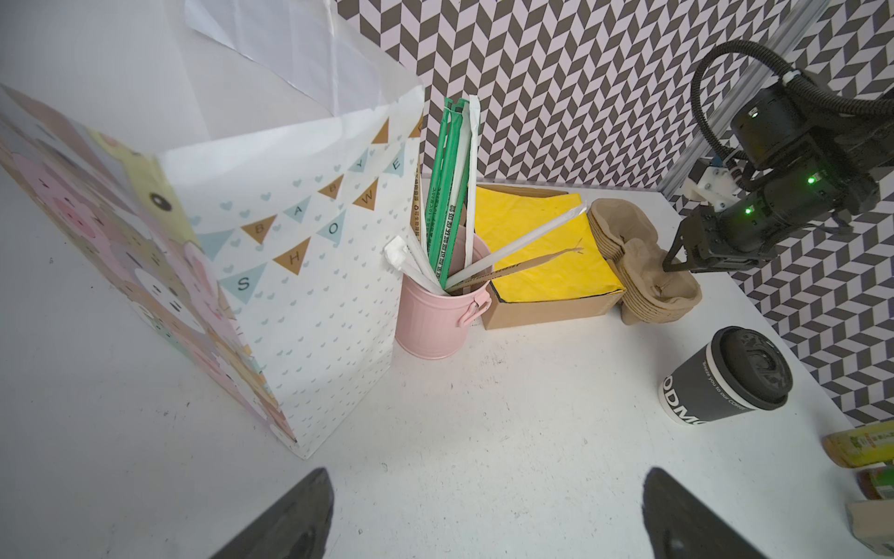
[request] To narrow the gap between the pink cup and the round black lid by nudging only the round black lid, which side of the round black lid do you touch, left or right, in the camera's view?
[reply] right
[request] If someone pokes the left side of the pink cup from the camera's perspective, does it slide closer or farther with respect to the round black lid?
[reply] closer
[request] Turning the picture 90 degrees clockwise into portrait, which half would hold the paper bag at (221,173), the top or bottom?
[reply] top
